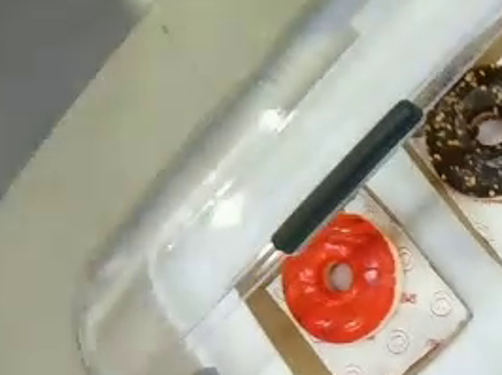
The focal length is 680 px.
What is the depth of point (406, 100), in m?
0.30
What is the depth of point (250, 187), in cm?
34.3
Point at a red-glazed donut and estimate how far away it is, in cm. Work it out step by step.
Location: (334, 315)
Opposite edges: (299, 323), (389, 244)
Span in the image = √((389 - 299)² + (323 - 244)²) = 120 px
True span ≈ 8.9 cm
Depth = focal length × true span / span in the image = 680 × 8.9 / 120 = 50.4 cm
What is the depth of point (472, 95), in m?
0.46
